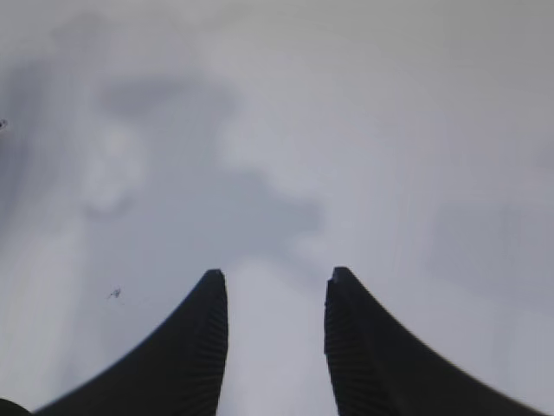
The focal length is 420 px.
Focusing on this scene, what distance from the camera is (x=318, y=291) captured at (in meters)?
0.295

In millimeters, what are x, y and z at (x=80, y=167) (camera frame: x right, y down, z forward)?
(-138, -17, 299)

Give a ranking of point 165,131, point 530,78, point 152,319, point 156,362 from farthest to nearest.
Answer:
point 530,78, point 165,131, point 152,319, point 156,362

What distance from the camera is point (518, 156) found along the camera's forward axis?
32.8 cm

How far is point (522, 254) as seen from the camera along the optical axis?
31.2 centimetres

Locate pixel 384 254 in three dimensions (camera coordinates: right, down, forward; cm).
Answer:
(7.6, 4.5, 30.4)

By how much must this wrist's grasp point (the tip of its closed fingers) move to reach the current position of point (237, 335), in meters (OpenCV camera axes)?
(-0.026, 0.071, 0.163)

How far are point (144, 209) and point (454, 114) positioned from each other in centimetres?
24.3

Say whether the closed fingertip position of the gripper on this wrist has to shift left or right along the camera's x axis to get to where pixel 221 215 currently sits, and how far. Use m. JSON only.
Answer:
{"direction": "left", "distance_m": 0.039}

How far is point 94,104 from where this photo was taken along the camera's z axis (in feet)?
1.015

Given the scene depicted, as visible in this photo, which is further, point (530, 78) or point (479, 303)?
point (530, 78)

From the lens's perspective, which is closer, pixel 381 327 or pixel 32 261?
pixel 381 327

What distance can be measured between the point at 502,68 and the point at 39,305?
0.382 meters

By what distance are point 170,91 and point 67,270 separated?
144 millimetres

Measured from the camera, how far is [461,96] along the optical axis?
335mm

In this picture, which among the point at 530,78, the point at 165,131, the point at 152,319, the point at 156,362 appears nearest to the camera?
the point at 156,362

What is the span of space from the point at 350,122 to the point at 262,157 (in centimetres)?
7.2

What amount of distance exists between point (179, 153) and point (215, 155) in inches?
1.02

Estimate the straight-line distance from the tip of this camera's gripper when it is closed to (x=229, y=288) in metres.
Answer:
0.177

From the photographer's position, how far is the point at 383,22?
34.3cm

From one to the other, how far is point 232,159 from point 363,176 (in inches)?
3.86

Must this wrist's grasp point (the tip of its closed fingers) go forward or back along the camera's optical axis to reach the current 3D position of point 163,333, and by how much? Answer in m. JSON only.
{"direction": "back", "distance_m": 0.037}

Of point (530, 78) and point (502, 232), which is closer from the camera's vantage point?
point (502, 232)

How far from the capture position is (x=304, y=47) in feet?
1.093

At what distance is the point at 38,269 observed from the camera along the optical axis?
283 mm

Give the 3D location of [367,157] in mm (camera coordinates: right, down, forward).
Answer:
(67, -26, 318)

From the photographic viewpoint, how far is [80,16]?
0.323 meters
